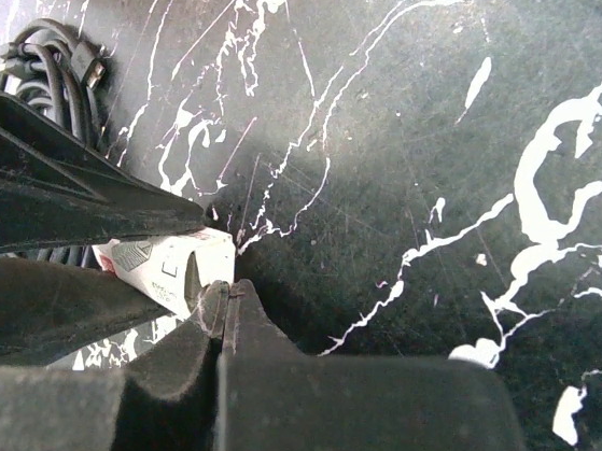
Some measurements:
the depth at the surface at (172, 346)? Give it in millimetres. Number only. 88
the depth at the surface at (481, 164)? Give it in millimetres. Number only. 104
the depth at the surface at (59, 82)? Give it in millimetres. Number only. 214
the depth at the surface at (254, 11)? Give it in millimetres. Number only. 148
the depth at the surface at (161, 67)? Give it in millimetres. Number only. 184
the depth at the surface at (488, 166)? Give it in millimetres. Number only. 103
